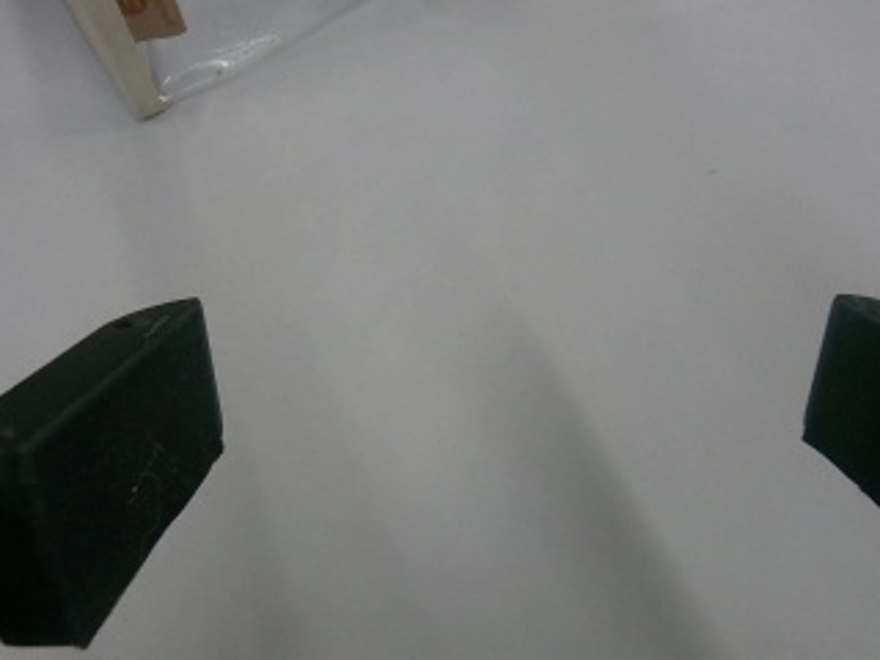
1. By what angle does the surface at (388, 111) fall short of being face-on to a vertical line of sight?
about 0°
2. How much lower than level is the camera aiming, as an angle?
about 65°
